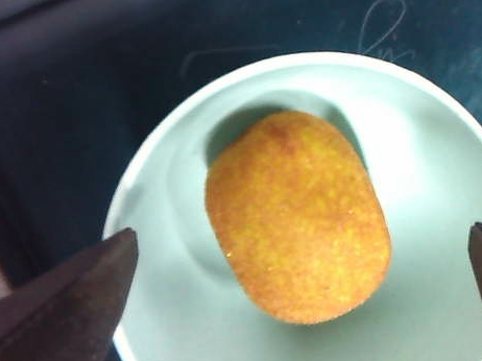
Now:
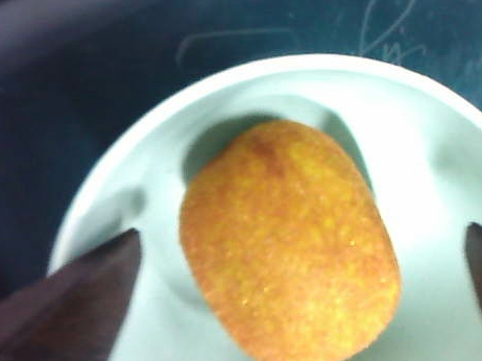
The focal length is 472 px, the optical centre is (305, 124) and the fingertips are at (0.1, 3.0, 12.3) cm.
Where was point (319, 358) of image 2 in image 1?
[322, 309]
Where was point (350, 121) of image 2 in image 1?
[349, 114]
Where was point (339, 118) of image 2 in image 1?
[340, 111]
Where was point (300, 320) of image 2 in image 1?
[307, 275]
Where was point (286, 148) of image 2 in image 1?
[297, 131]
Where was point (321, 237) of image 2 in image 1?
[325, 205]
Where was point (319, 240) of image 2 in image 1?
[324, 207]
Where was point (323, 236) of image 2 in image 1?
[327, 205]
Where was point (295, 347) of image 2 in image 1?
[302, 299]
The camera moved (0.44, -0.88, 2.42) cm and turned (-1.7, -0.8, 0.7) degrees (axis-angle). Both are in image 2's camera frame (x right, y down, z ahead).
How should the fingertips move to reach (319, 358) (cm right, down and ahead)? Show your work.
Match in image 1: (322, 309)
Lens distortion: small
Corrected for the turn = (322, 309) rotated by (1.7, 0.8, -0.7) degrees = (331, 293)
Disparity in y = 293 - 358 = -65 px
Pixels from centre = 293 - 124 = 169 px
Depth = (focal length · move down - pixels from centre · move ahead) / disparity = (472 · (-0.88) - 169 · 2.42) / (-65) = (-415.36 - 408.98) / (-65) = -824.34 / (-65) = 12.7 cm
Right of the camera = (x - centre x) · depth / focal length = (319 - 305) · 12.7 / 472 = 0.4 cm
Down from the camera = (y - centre y) · depth / focal length = (358 - 124) · 12.7 / 472 = 6.3 cm
Offset = (right, down, depth) - fingertips = (0.4, 6.3, 12.7) - (0.1, 3.0, 12.3) = (0.3, 3.3, 0.4) cm
Between the fingers? no
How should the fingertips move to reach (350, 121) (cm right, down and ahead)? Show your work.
Match in image 1: (349, 114)
Lens distortion: small
Corrected for the turn = (349, 114) rotated by (1.7, 0.8, -0.7) degrees = (355, 99)
Disparity in y = 99 - 121 = -22 px
Pixels from centre = 99 - 124 = -25 px
Depth = (focal length · move down - pixels from centre · move ahead) / disparity = (472 · (-0.88) - (-25) · 2.42) / (-22) = (-415.36 - (-60.5)) / (-22) = -354.86 / (-22) = 16.1 cm
Right of the camera = (x - centre x) · depth / focal length = (350 - 305) · 16.1 / 472 = 1.5 cm
Down from the camera = (y - centre y) · depth / focal length = (121 - 124) · 16.1 / 472 = -0.1 cm
Offset = (right, down, depth) - fingertips = (1.5, -0.1, 16.1) - (0.1, 3.0, 12.3) = (1.4, -3.1, 3.8) cm
Between the fingers? no
